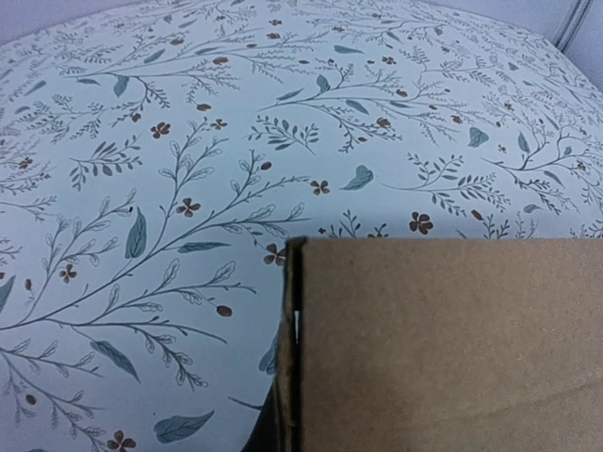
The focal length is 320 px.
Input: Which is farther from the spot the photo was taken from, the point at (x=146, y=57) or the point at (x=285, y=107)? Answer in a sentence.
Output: The point at (x=146, y=57) is more distant.
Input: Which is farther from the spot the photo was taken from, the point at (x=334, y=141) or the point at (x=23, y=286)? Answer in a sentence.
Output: The point at (x=334, y=141) is more distant.
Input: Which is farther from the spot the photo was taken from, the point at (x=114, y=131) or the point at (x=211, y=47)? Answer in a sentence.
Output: The point at (x=211, y=47) is more distant.
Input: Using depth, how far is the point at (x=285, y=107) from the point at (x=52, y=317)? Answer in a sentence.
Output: It comes to 8.7 inches.
